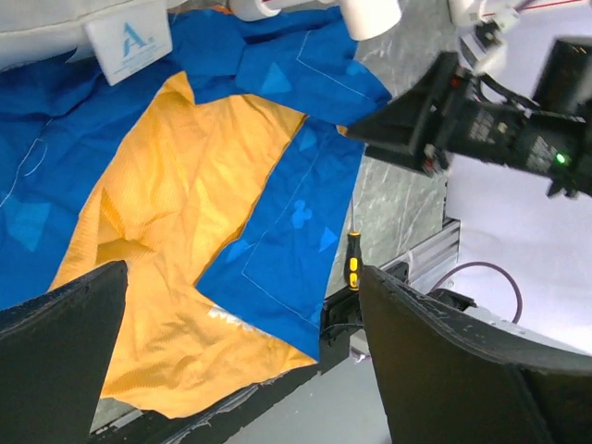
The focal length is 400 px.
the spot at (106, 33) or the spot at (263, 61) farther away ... the spot at (263, 61)
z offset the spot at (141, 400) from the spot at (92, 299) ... 9 inches
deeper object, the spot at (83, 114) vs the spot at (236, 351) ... the spot at (236, 351)
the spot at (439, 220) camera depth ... 30 inches
